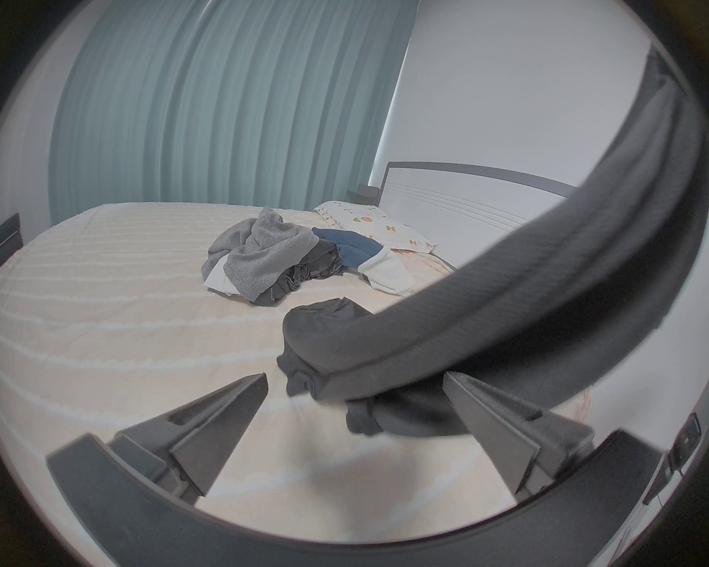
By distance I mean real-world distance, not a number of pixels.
(1) Distance from pixel [345, 216] to pixel [260, 165]? Tell me briefly.
Solution: ~92.2 centimeters
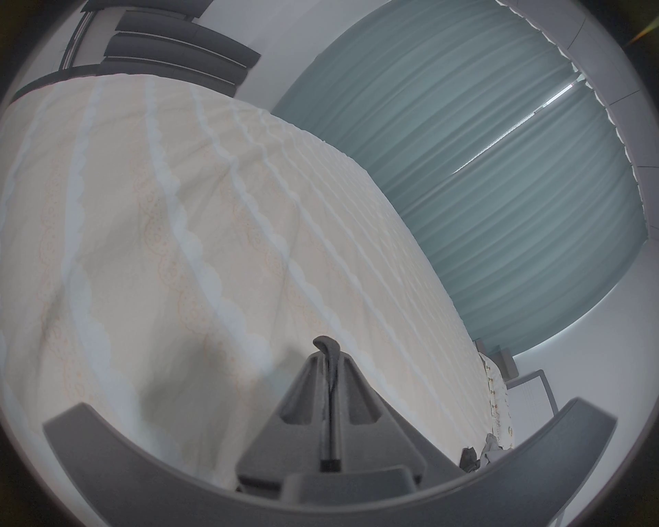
(2) Distance from pixel [451, 202] to pixel [467, 208]? Tell me briefly.
Solution: ~12.0 centimeters
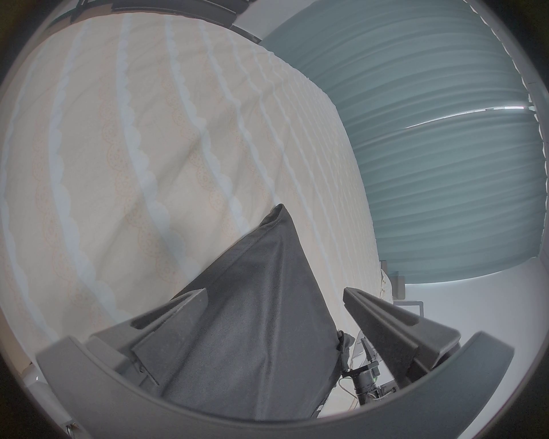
(3) Distance from pixel [298, 324] to pixel [312, 202]? Tell me briefly.
Solution: ~23.5 centimeters
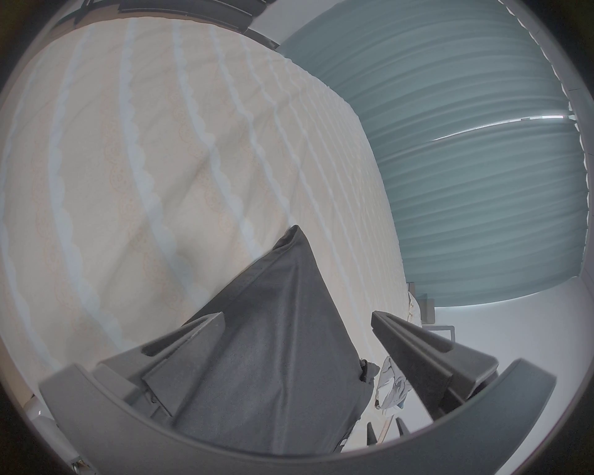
(4) Distance from pixel [229, 330] to pixel [278, 233]? Tell me briefly.
Solution: ~12.4 centimeters
